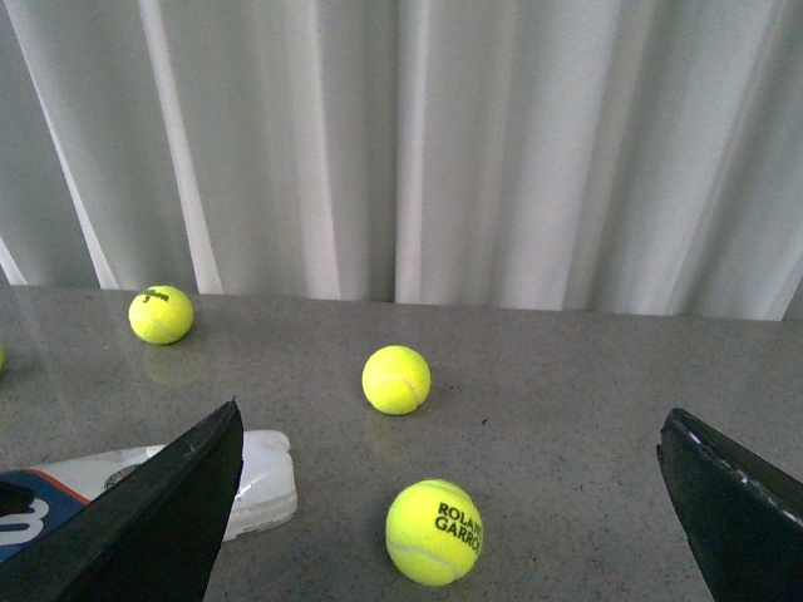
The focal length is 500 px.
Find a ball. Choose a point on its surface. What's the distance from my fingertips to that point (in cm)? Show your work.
Where the fingertips would meet: at (441, 419), depth ≈ 10.0 cm
Ball: at (433, 532), depth ≈ 32.4 cm
Ahead = object depth - fingertip depth = 32.4 - 10.0 = 22.4 cm
Right of the fingertips ≈ 1.2 cm
Down from the fingertips ≈ 12.4 cm
Straight-line distance = sqrt(ahead^2 + right^2 + down^2) = sqrt(22.4^2 + 1.2^2 + 12.4^2) = 25.6 cm
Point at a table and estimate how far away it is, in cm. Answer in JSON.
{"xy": [565, 376], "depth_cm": 56.1}
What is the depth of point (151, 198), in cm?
67.4
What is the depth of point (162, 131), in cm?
60.6
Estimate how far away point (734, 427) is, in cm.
49.9
